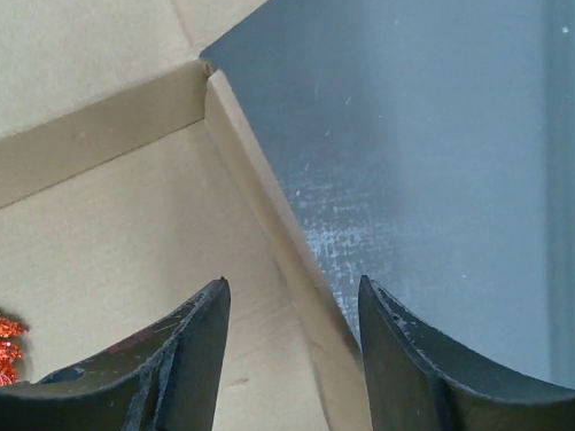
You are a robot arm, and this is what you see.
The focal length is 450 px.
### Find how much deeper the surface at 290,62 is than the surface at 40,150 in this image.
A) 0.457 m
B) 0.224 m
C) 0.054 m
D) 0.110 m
C) 0.054 m

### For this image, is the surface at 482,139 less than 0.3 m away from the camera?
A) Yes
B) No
A) Yes

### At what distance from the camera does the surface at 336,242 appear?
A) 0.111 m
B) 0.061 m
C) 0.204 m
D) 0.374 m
C) 0.204 m

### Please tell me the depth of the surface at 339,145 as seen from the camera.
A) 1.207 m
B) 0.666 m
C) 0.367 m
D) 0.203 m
D) 0.203 m

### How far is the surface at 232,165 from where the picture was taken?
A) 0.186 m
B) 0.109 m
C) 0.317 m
A) 0.186 m

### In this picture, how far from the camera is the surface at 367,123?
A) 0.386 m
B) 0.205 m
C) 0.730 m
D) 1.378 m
B) 0.205 m

